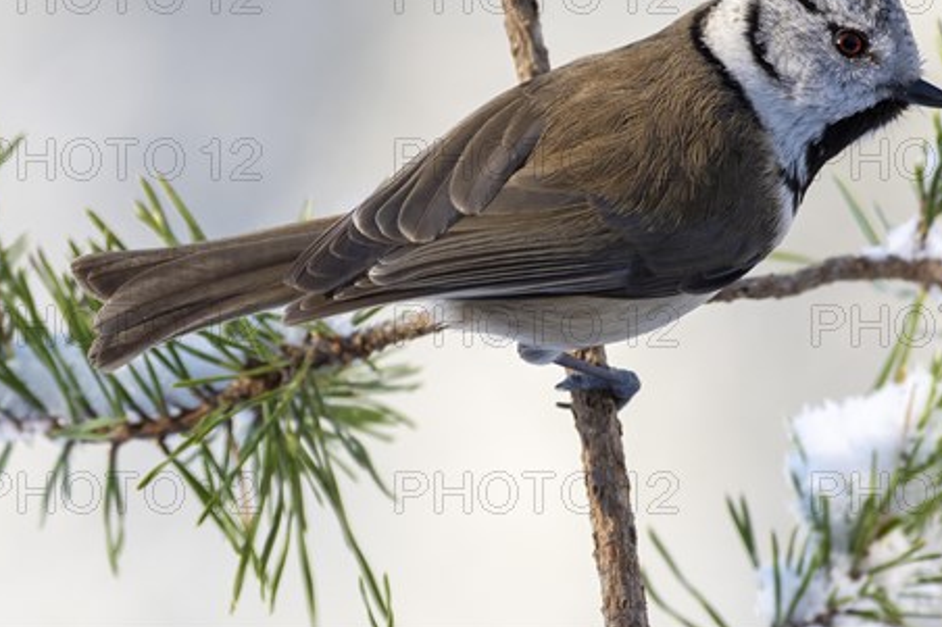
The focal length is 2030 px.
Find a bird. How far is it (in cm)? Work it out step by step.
Position in the image: (578, 182)
Edges: (103, 369), (915, 51)
Size in the image = √((915 − 103)² + (369 − 51)²) = 872 px
True size ≈ 11.0 cm
Depth = focal length × true size / size in the image = 2030 × 11.0 / 872 = 25.6 cm
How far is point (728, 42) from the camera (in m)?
0.27
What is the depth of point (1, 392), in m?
0.23
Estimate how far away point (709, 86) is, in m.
0.26
